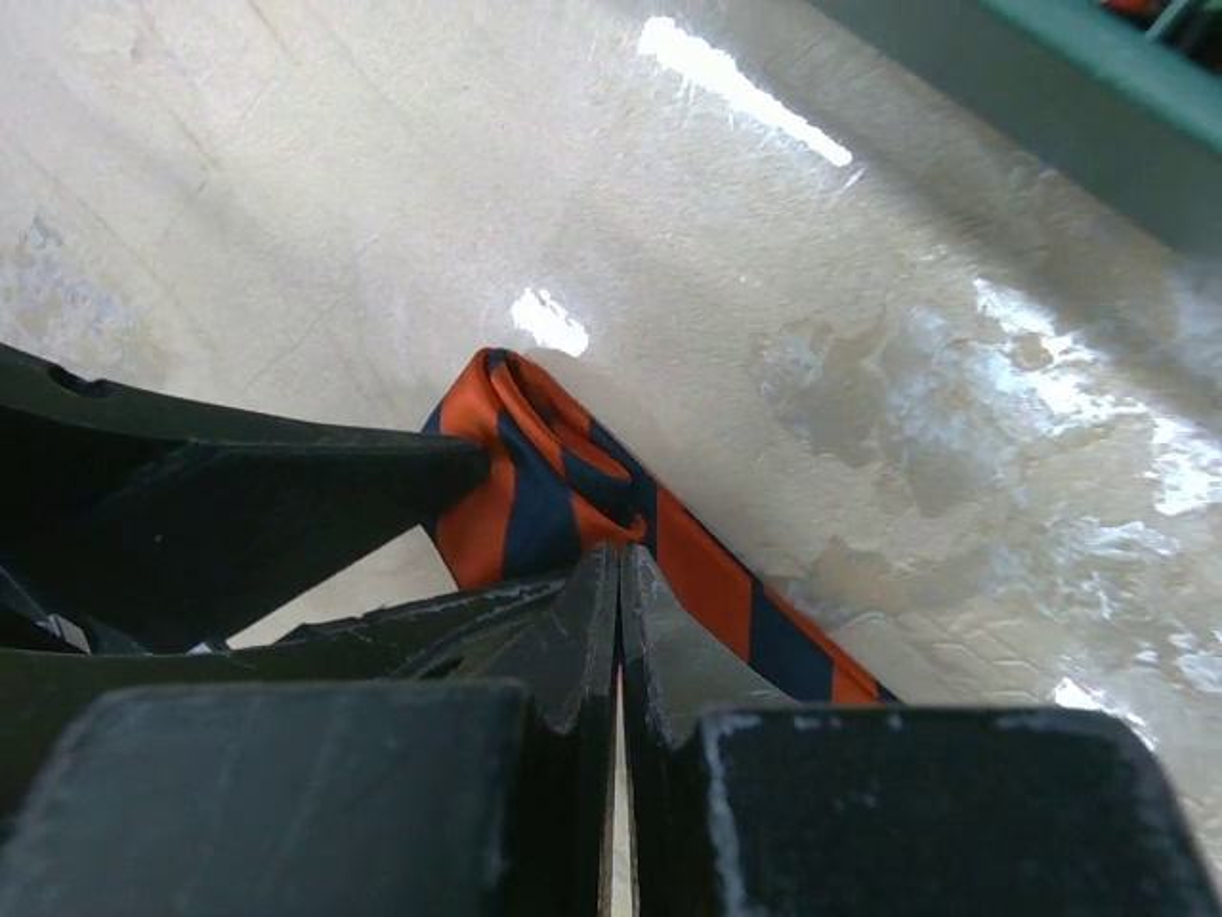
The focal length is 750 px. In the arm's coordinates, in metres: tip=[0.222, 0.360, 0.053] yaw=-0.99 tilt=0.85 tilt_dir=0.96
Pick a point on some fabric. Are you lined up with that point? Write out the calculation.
Fabric: at (566, 491)
Spot straight below the gripper: (676, 531)
Offset right in the image ≈ -0.020 m
Offset up in the image ≈ 0.011 m
Image right, in the arm's axes = (cos(yaw), sin(yaw)) = (cos(-0.99), sin(-0.99)) = (0.549, -0.836)
Image up, in the arm's axes = (-sin(yaw), cos(yaw)) = (0.836, 0.549)
Move = offset right × image right + offset up × image up = -0.020 × (0.549, -0.836) + 0.011 × (0.836, 0.549) = (-0.002, 0.023) m
Goal = tip + move = (0.222, 0.360) + (-0.002, 0.023) = (0.220, 0.383) m
Length of the move = √((-0.002)² + 0.023²) = 0.023 m
Lined up (within 0.02 m)? 0.023 ≥ 0.02, so no
